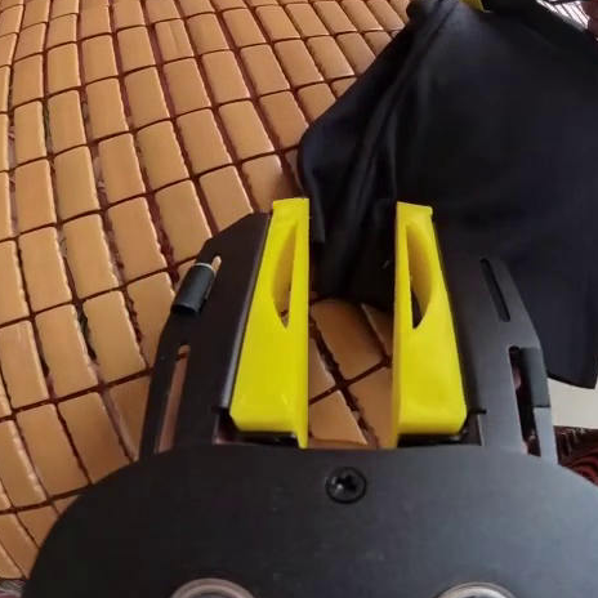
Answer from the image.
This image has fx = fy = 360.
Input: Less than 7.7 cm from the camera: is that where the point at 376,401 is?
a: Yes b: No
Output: b: No
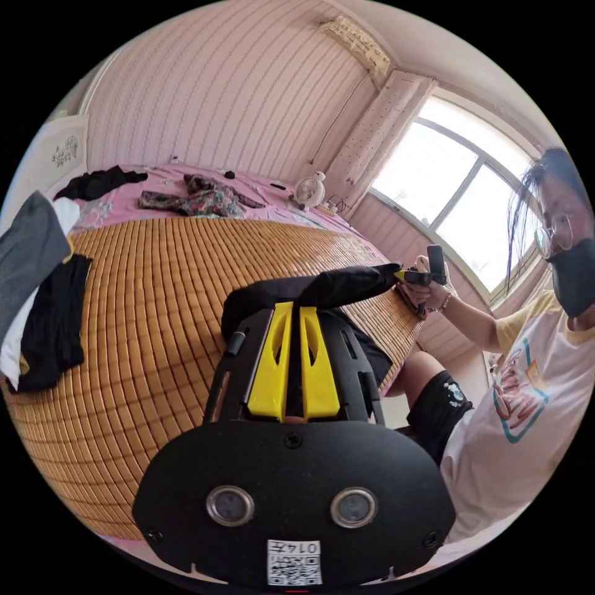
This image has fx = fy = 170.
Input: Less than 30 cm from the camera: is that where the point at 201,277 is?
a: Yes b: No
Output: b: No
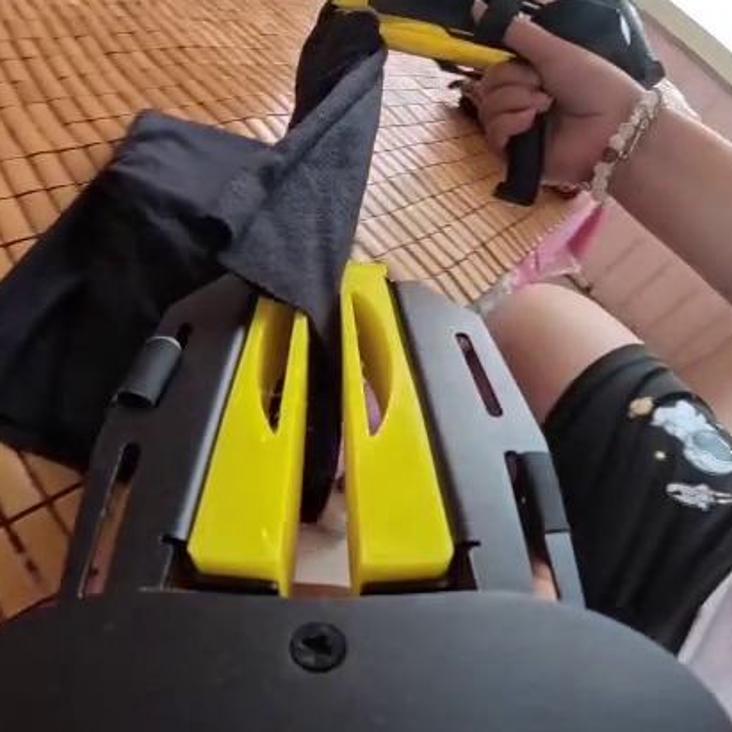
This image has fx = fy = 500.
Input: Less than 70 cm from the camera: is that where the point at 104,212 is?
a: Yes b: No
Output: a: Yes
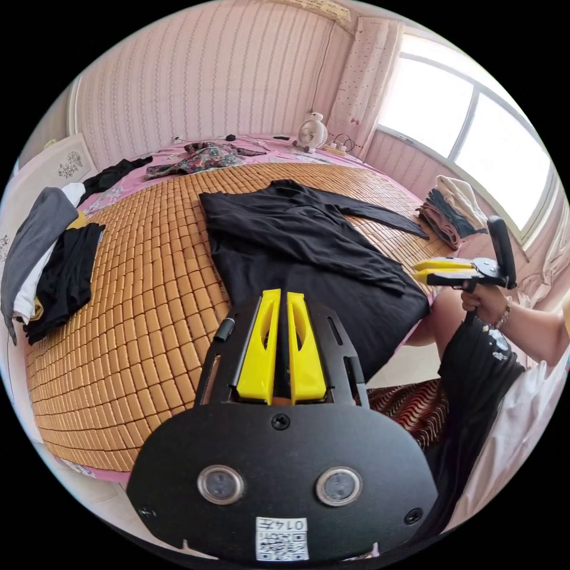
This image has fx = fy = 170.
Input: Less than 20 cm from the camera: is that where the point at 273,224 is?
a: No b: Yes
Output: a: No
